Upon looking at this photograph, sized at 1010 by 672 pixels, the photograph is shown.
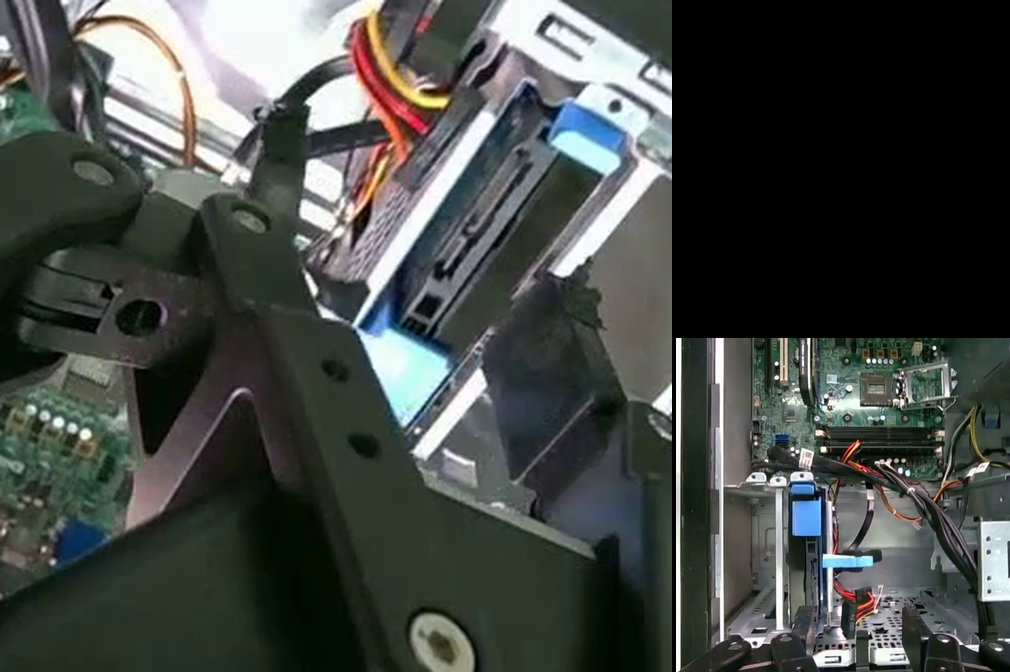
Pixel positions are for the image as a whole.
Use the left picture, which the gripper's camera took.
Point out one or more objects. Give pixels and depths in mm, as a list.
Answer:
- disk [475, 249]: 214 mm

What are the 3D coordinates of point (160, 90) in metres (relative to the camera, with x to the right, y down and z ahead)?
(-0.074, -0.103, 0.349)

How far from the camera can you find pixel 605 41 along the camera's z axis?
0.168 metres

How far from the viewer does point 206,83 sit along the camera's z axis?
1.145 ft

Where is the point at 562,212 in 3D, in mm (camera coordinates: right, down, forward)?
(56, -31, 207)

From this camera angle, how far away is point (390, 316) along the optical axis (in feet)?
0.749

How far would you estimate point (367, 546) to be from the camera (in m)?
0.069

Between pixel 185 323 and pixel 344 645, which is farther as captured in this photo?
pixel 185 323

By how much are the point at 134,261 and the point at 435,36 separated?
99mm

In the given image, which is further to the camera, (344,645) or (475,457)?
(475,457)

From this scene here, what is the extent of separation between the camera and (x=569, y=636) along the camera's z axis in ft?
0.264

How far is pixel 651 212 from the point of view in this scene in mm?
312

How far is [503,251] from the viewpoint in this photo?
0.214m

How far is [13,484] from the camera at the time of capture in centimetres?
46.2

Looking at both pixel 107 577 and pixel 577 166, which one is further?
pixel 577 166

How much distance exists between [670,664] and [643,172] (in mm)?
148

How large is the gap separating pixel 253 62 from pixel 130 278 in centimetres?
26.6

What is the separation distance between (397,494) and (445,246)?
0.149 m
